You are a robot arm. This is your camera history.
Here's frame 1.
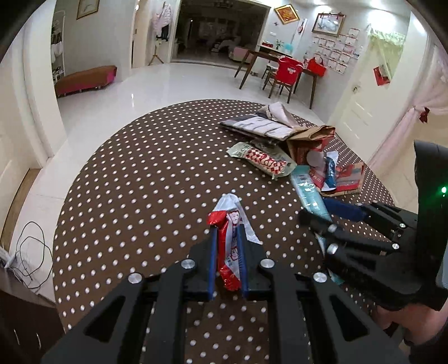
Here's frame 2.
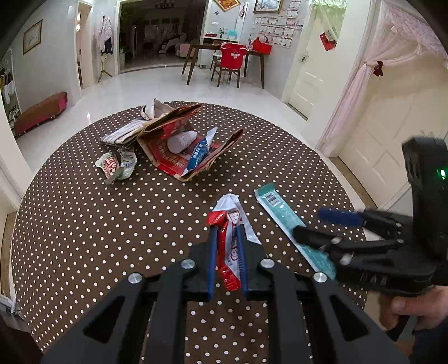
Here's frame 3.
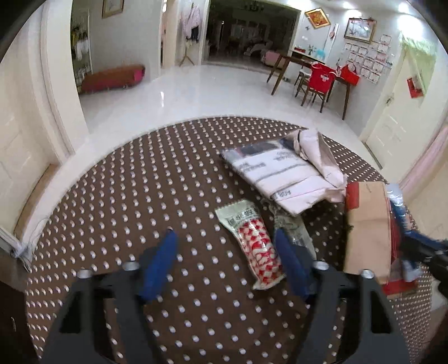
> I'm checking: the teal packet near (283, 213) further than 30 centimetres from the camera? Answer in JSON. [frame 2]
{"estimate": false}
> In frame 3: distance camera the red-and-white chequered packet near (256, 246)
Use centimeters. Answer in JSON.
{"estimate_cm": 12.2}
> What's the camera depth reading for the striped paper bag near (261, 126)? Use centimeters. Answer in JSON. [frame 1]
{"estimate_cm": 22.5}
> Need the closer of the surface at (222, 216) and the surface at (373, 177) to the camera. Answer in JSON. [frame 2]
{"estimate": "surface at (222, 216)"}
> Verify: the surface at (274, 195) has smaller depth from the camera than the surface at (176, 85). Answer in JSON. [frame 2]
{"estimate": true}
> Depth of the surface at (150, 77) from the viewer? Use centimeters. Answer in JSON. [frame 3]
{"estimate_cm": 236.1}
